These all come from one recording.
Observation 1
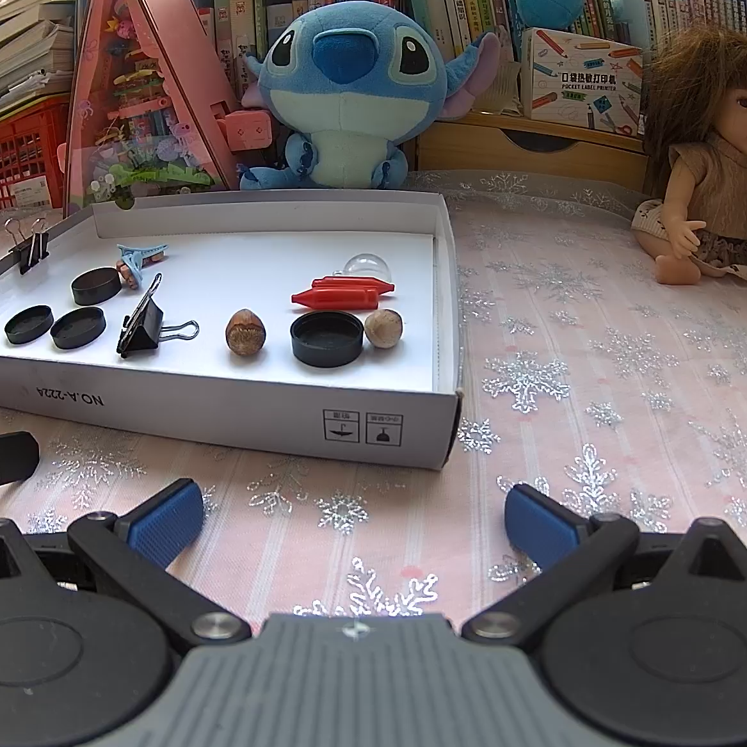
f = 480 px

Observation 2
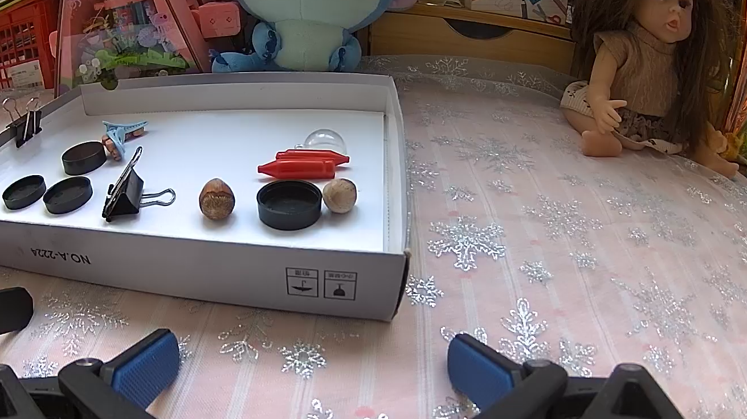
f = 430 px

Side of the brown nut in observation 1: left.
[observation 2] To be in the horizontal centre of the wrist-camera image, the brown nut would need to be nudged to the right.
